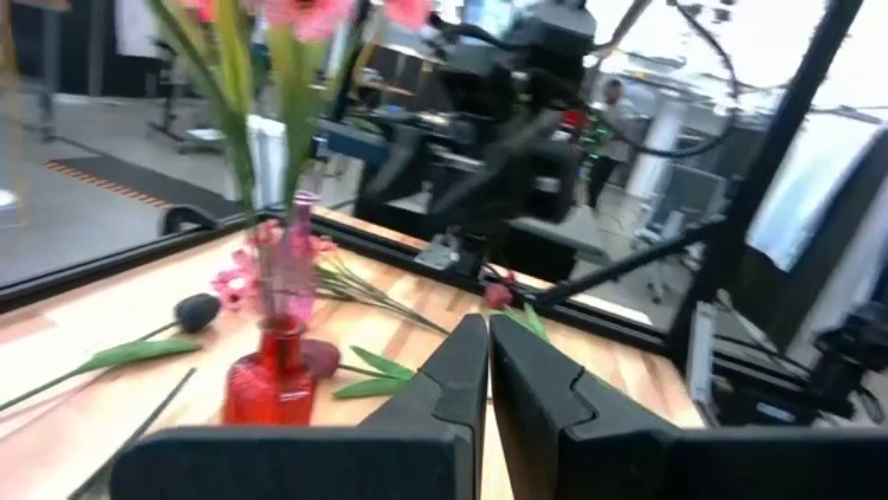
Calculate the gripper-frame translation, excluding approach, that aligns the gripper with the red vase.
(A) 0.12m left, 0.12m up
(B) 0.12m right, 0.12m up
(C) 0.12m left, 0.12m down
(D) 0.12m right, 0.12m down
C
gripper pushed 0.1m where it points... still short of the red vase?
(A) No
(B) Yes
B
